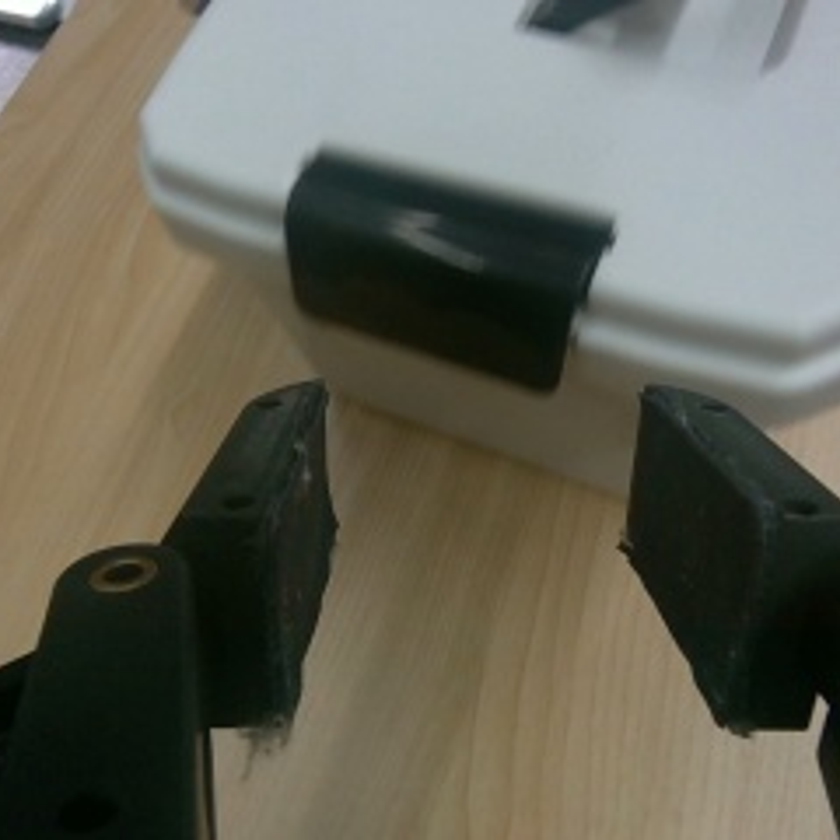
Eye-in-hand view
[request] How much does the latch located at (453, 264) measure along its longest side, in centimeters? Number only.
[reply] 7.0
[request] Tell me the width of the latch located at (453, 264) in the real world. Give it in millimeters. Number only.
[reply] 38
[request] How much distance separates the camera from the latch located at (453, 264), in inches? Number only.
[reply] 6.4
